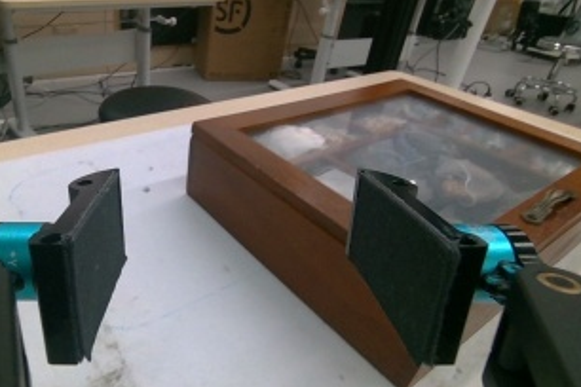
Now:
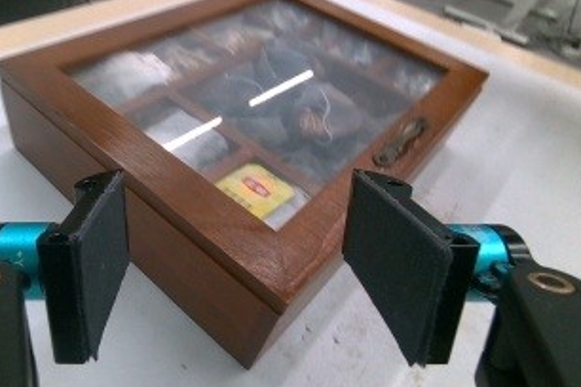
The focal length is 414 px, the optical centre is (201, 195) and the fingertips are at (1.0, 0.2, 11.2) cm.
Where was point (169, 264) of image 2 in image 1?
[331, 284]
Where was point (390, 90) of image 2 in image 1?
[528, 170]
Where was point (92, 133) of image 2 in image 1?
[274, 174]
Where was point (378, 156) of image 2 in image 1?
[526, 214]
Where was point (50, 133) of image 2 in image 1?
[231, 177]
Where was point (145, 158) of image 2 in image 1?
[319, 195]
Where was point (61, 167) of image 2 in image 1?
[234, 205]
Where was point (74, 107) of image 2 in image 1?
[257, 155]
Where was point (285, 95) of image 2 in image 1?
[426, 166]
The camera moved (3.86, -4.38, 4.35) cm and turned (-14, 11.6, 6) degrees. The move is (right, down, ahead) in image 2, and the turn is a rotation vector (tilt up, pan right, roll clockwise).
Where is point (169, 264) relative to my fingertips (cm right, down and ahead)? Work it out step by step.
Same point in image 1: (331, 284)
Lens distortion: small
With the camera's turn undone = (331, 284) rotated by (14, -11.6, -6) degrees = (244, 171)
Shift in y = 171 - 264 = -93 px
Pixels from centre = 171 - 195 = -24 px
Depth = (focal length × move down - pixels from centre × move ahead) / shift = (414 × (-4.38) - (-24) × 4.35) / (-93) = (-1813.32 - (-104.4)) / (-93) = -1708.92 / (-93) = 18.4 cm
Right of the camera = (x - centre x) × depth / focal length = (169 - 201) × 18.4 / 414 = -1.4 cm
Down from the camera = (y - centre y) × depth / focal length = (264 - 195) × 18.4 / 414 = 3.1 cm
Offset = (right, down, depth) - fingertips = (-1.4, 3.1, 18.4) - (1.0, 0.2, 11.2) = (-2.4, 2.9, 7.2) cm
Between the fingers? no
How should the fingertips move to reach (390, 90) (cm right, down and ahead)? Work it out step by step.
Same point in image 1: (528, 170)
Lens distortion: small
With the camera's turn undone = (528, 170) rotated by (14, -11.6, -6) degrees = (413, 46)
Shift in y = 46 - 90 = -44 px
Pixels from centre = 46 - 195 = -149 px
Depth = (focal length × move down - pixels from centre × move ahead) / shift = (414 × (-4.38) - (-149) × 4.35) / (-44) = (-1813.32 - (-648.15)) / (-44) = -1165.17 / (-44) = 26.5 cm
Right of the camera = (x - centre x) × depth / focal length = (390 - 201) × 26.5 / 414 = 12.1 cm
Down from the camera = (y - centre y) × depth / focal length = (90 - 195) × 26.5 / 414 = -6.7 cm
Offset = (right, down, depth) - fingertips = (12.1, -6.7, 26.5) - (1.0, 0.2, 11.2) = (11.1, -6.9, 15.3) cm
Between the fingers? no
